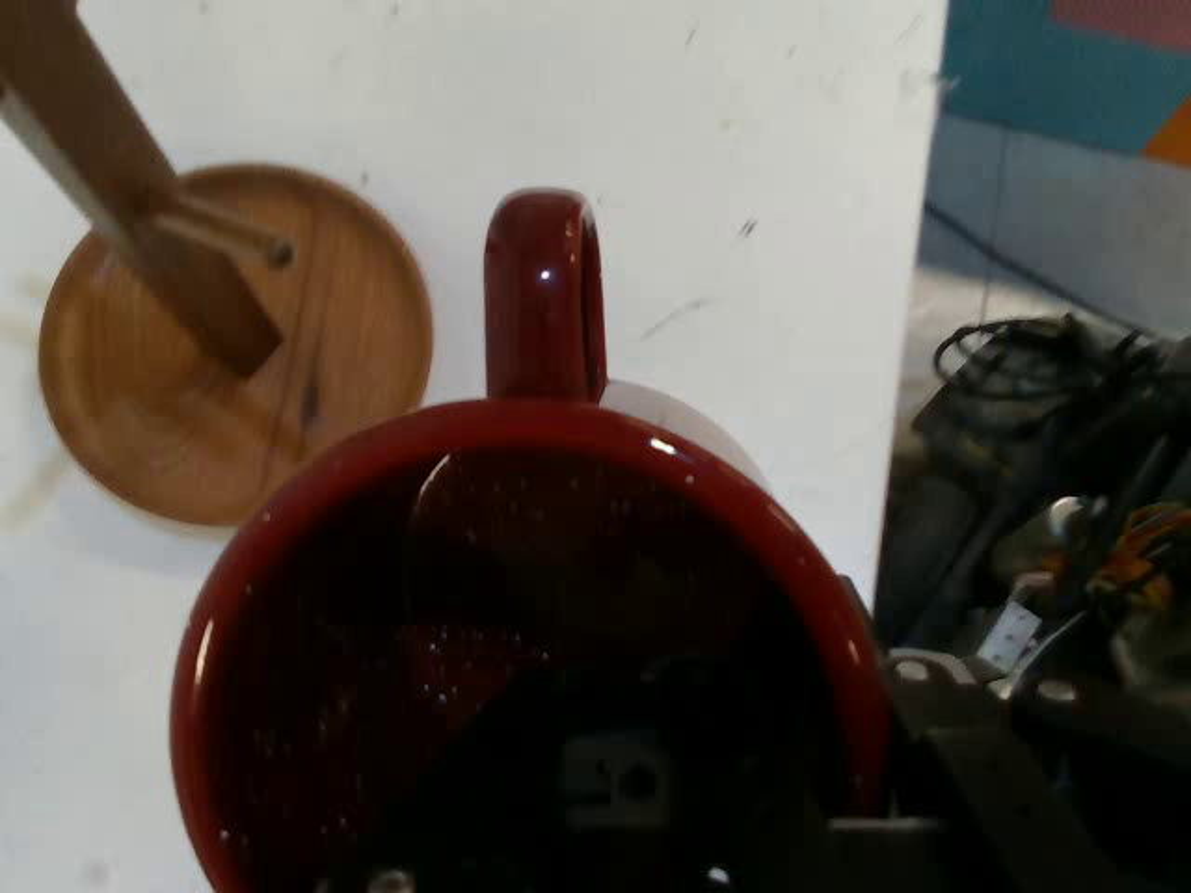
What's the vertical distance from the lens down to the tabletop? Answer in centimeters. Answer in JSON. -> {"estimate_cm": 42.2}
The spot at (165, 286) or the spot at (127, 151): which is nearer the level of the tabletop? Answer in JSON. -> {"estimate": "spot at (165, 286)"}
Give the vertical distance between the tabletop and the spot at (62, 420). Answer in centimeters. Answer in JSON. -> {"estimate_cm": 1.9}
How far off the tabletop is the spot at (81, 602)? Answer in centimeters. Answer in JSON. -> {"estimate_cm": 0.0}
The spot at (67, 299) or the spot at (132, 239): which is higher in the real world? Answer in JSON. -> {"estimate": "spot at (132, 239)"}
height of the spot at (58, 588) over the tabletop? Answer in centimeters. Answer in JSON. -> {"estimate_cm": 0.0}
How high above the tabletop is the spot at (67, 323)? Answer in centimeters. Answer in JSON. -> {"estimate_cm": 1.7}
